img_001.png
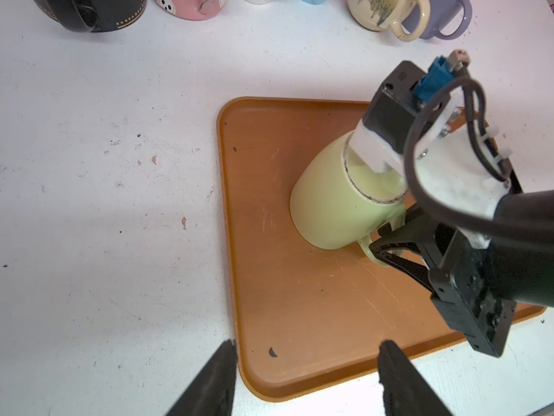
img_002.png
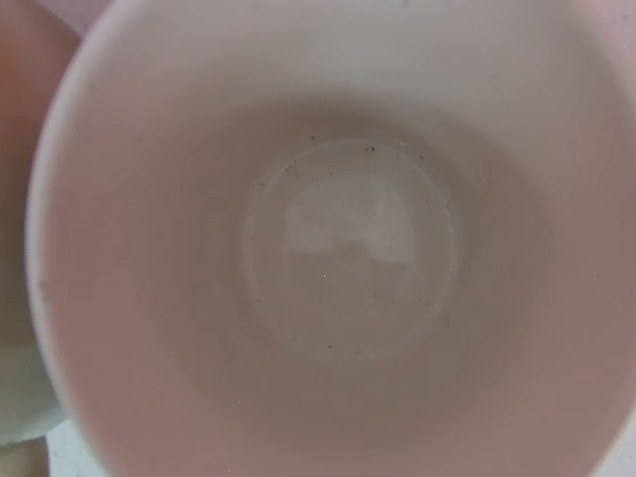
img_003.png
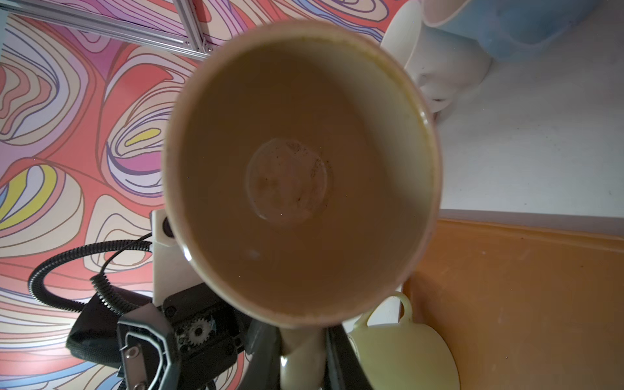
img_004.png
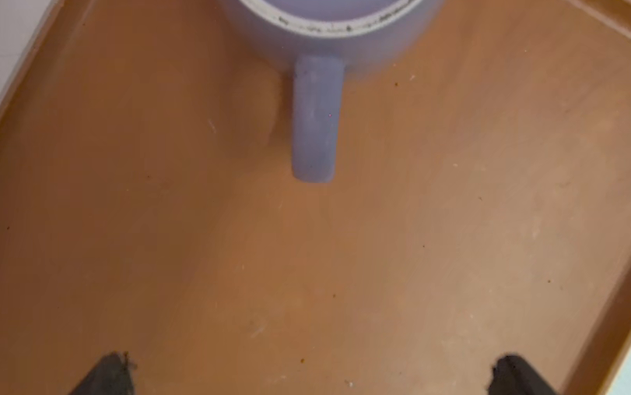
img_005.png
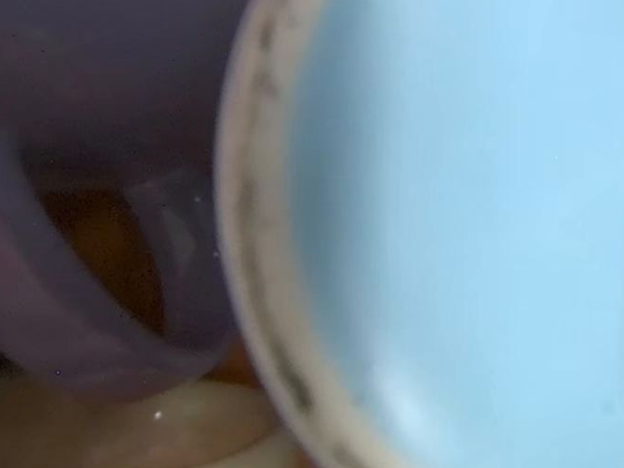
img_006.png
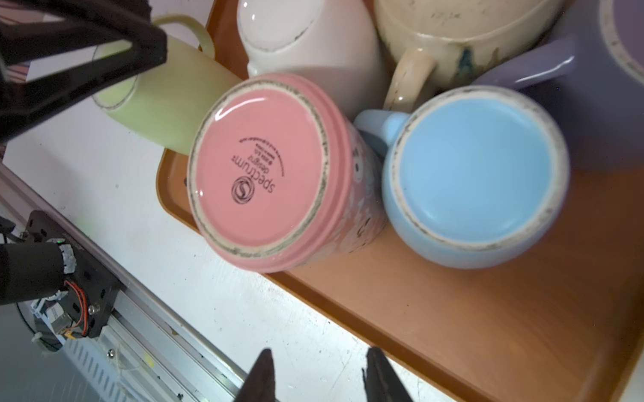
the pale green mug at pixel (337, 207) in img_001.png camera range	20.1 cm
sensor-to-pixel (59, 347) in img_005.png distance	10.3 cm
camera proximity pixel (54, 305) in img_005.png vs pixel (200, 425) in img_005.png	pixel (54, 305) in img_005.png
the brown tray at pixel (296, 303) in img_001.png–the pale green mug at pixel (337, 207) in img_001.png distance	9.9 cm
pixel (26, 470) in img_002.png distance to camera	11.1 cm
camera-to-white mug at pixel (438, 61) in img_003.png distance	21.7 cm
